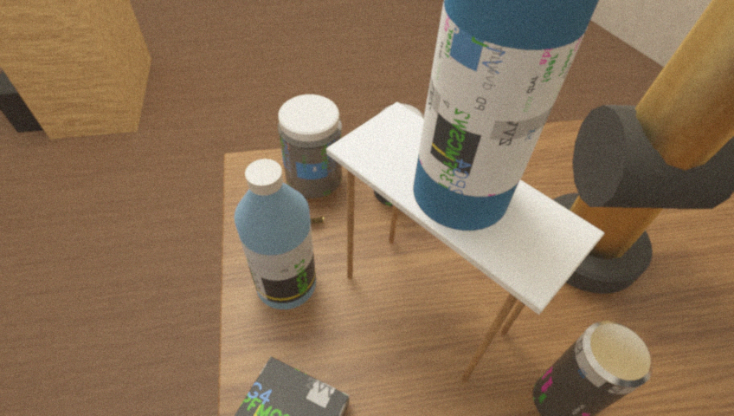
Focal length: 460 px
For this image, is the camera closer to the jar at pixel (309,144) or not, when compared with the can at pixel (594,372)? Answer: No
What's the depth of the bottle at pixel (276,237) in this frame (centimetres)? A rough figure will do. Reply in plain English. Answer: Looks like 41 centimeters.
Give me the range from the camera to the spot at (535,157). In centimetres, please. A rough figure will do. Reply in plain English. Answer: 68 centimeters, roughly.
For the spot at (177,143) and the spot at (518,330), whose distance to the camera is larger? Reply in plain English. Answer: Probably the spot at (177,143).
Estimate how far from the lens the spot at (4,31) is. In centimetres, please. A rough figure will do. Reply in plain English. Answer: Estimated at 156 centimeters.
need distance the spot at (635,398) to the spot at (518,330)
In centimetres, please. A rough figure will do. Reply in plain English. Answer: Around 13 centimeters.
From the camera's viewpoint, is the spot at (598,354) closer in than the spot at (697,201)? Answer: Yes
